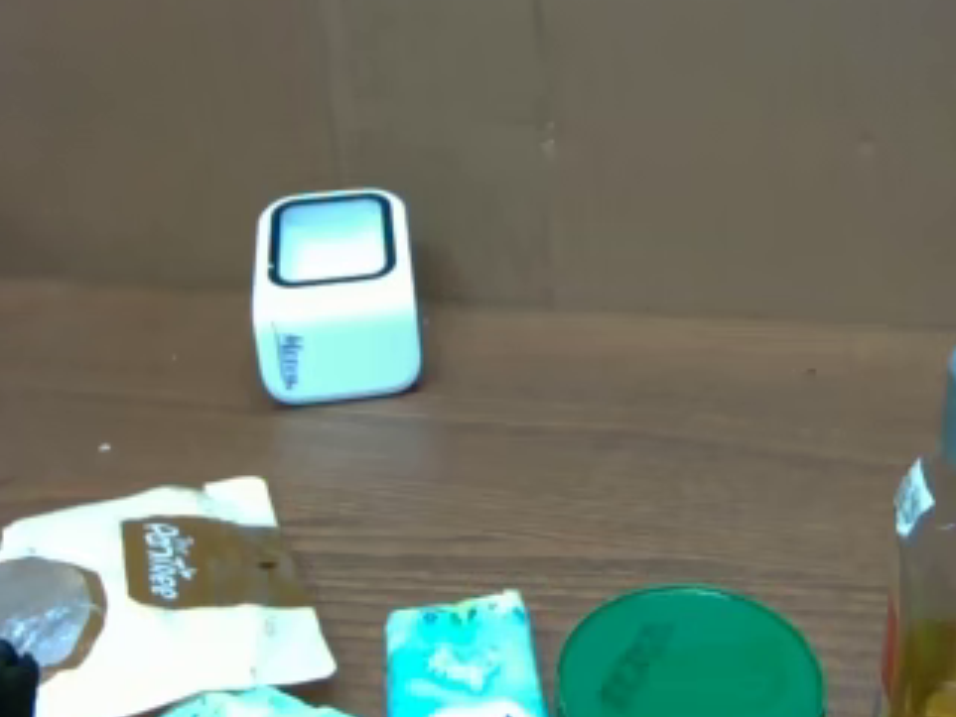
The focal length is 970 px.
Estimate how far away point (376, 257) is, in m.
0.55
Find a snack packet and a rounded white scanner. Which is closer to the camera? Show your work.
Snack packet: at (141, 587), depth ≈ 34.9 cm
Rounded white scanner: at (332, 301), depth ≈ 52.5 cm
Compare the depths: 34.9 < 52.5
Closer: snack packet
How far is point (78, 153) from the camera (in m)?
0.71
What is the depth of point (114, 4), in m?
0.65
